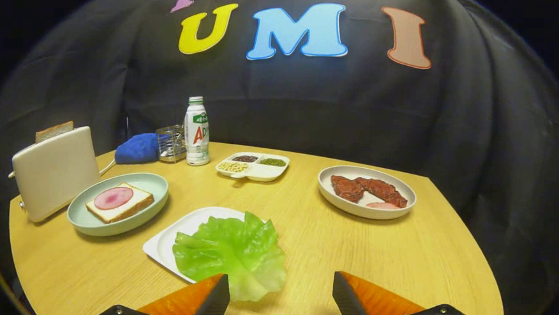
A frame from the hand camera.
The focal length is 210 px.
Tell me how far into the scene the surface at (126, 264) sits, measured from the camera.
About 16.9 centimetres.
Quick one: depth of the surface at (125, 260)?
About 17.6 centimetres.
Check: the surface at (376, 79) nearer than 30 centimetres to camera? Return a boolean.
False
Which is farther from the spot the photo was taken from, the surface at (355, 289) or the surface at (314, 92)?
The surface at (314, 92).
